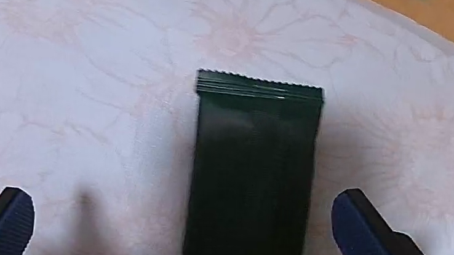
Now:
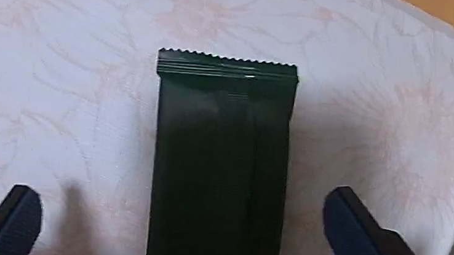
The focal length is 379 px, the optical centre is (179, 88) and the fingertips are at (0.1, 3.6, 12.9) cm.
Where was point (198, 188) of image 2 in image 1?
[231, 198]
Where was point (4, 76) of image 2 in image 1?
[46, 88]
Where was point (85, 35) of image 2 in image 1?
[126, 52]
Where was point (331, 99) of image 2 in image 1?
[353, 119]
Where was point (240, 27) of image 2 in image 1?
[272, 51]
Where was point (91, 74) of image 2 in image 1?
[132, 89]
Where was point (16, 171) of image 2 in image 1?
[57, 178]
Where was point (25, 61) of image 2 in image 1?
[67, 75]
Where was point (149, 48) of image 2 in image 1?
[188, 68]
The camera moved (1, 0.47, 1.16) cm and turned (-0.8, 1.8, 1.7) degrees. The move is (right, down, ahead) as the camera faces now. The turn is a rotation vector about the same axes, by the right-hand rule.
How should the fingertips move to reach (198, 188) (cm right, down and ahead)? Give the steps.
In image 1: (231, 198)
Lens distortion: small
With the camera's turn undone = (231, 198) rotated by (0.8, -1.8, -1.7) degrees = (222, 190)
Parallax in x = 222 - 198 = 24 px
Pixels from centre = 222 - 179 = 43 px
Depth = (focal length · move right - pixels from centre · move ahead) / parallax = (379 · 1 - 43 · 1.16) / 24 = (379 - 49.88) / 24 = 329.12 / 24 = 13.7 cm
Right of the camera = (x - centre x) · depth / focal length = (198 - 179) · 13.7 / 379 = 0.7 cm
Down from the camera = (y - centre y) · depth / focal length = (188 - 88) · 13.7 / 379 = 3.6 cm
From the fingertips = (right, down, depth) - fingertips = (0.7, 3.6, 13.7) - (0.1, 3.6, 12.9) = (0.6, 0.0, 0.8) cm
Between the fingers? maybe
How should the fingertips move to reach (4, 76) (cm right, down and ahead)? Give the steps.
In image 1: (46, 88)
Lens distortion: too large to triangulate
Depth by eye ≈ 15.2 cm
Right of the camera ≈ -7.6 cm
Down from the camera ≈ -0.5 cm
From the fingertips = (right, down, depth) - fingertips = (-7.6, -0.5, 15.2) - (0.1, 3.6, 12.9) = (-7.7, -4.1, 2.3) cm
Between the fingers? no
